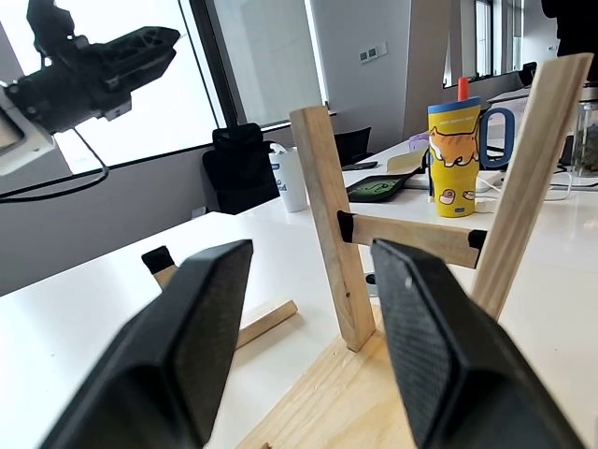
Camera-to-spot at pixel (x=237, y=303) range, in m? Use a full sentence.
In this image, the depth of the spot at pixel (x=237, y=303) is roughly 0.089 m.
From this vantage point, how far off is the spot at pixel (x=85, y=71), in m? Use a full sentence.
The spot at pixel (x=85, y=71) appears at a camera distance of 0.232 m.
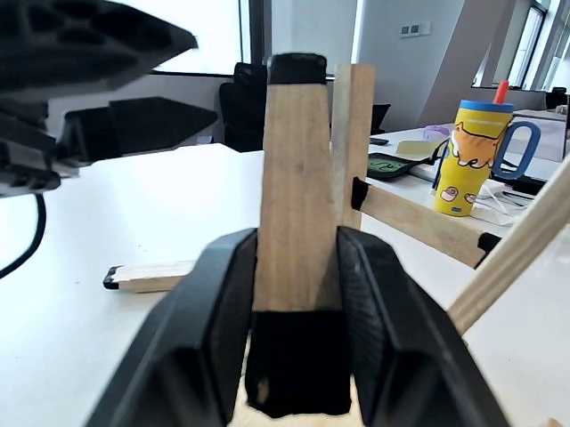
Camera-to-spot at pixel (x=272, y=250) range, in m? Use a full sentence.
In this image, the depth of the spot at pixel (x=272, y=250) is roughly 0.098 m.
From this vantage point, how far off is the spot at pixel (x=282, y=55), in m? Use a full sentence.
The spot at pixel (x=282, y=55) appears at a camera distance of 0.131 m.
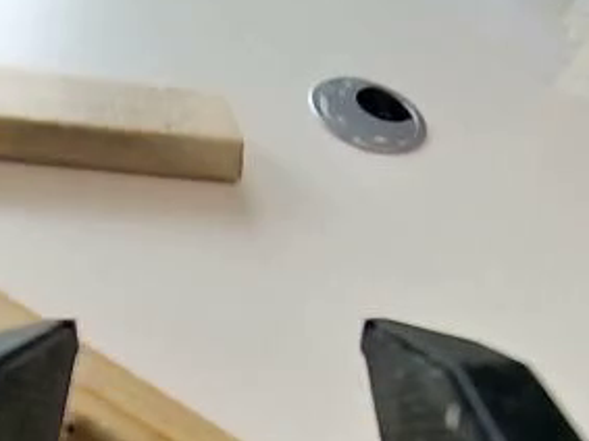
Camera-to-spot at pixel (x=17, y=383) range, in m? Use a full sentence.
In this image, the depth of the spot at pixel (x=17, y=383) is roughly 0.072 m.
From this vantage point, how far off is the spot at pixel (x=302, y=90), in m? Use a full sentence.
The spot at pixel (x=302, y=90) appears at a camera distance of 0.317 m.
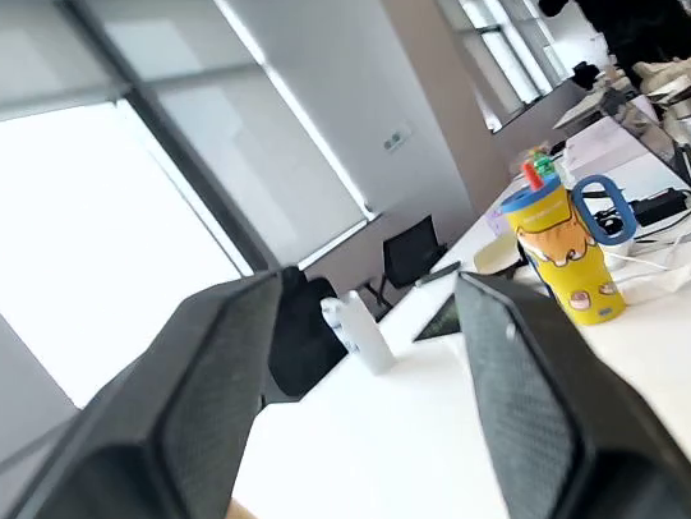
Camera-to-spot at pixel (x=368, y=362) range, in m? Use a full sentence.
In this image, the depth of the spot at pixel (x=368, y=362) is roughly 0.794 m.
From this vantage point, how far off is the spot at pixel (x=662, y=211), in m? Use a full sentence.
The spot at pixel (x=662, y=211) appears at a camera distance of 0.675 m.
